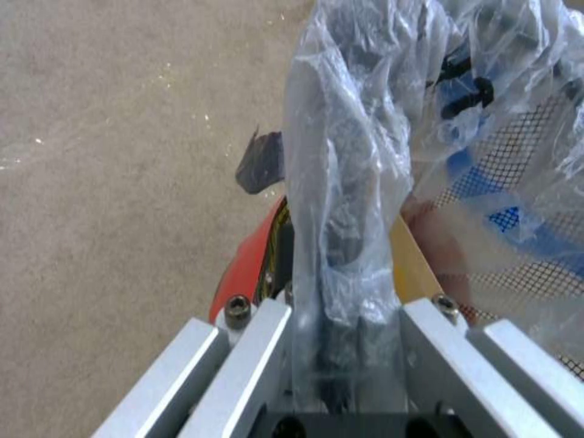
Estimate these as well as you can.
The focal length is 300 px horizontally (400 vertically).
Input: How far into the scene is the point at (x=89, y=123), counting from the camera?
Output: about 51.8 cm
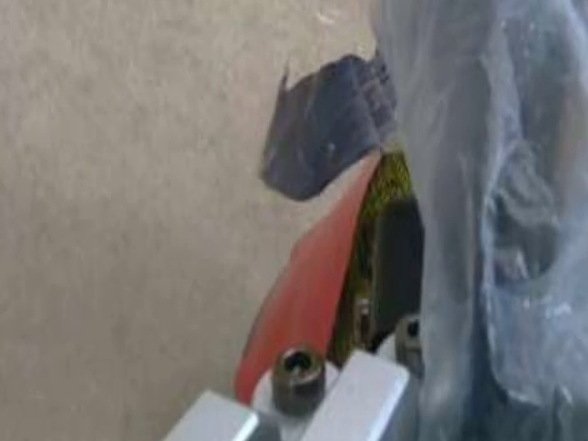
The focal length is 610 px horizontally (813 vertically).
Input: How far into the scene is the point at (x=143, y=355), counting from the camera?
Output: about 45.2 cm
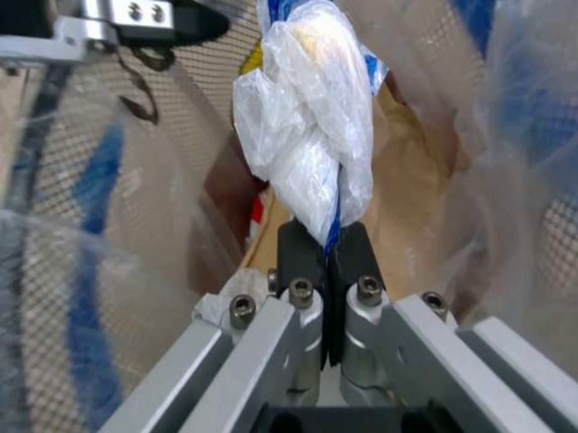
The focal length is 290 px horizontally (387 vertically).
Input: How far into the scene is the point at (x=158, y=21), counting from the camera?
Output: about 15.7 cm
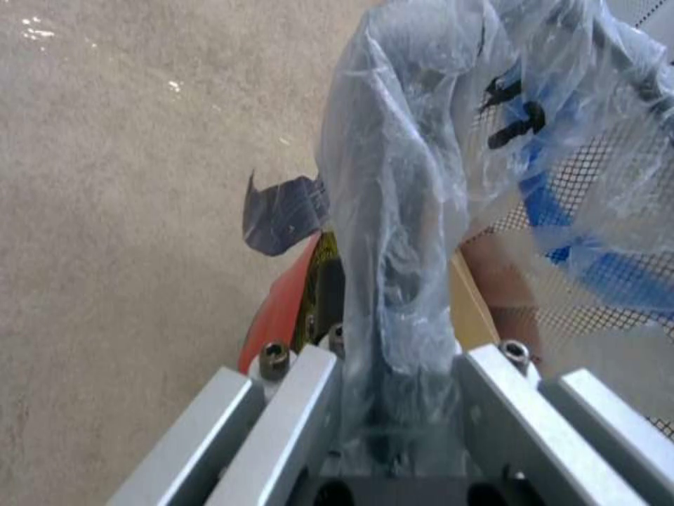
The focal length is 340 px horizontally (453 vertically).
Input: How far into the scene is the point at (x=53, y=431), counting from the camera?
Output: about 32.4 cm
